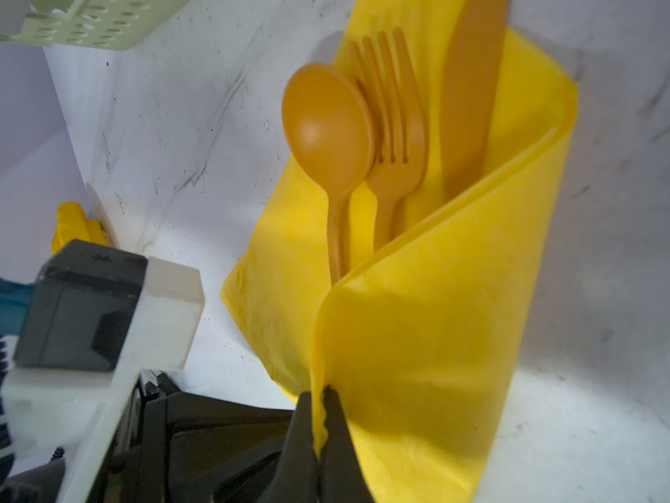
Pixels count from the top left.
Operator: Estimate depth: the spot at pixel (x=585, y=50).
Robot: Looks like 3 inches.
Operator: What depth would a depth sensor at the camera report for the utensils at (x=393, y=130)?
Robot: About 4 inches from the camera.
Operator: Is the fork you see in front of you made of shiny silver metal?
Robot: No, the fork is orange and looks like plastic.
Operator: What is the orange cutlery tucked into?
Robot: a folded yellow napkin
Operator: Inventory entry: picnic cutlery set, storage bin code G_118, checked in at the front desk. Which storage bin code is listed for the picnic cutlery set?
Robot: G_118
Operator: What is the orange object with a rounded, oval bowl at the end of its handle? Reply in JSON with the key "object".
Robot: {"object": "spoon"}
